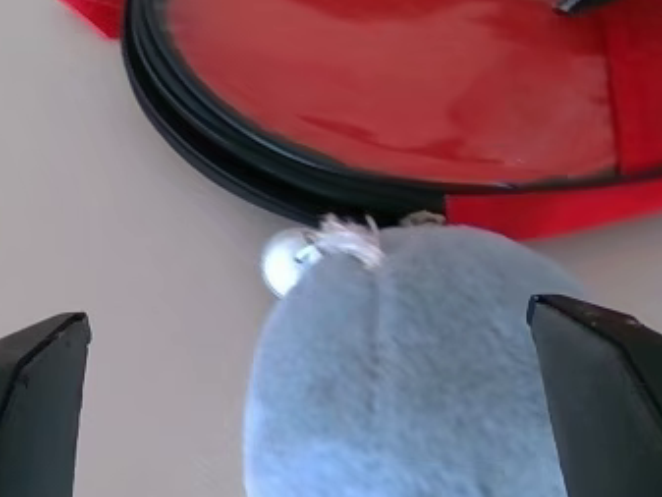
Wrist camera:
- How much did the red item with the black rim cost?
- Can't tell from the photo
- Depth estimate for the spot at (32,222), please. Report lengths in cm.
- 21.8 cm.
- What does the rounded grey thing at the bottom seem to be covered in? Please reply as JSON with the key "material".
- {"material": "soft, fuzzy fabric"}
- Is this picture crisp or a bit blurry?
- A bit blurry
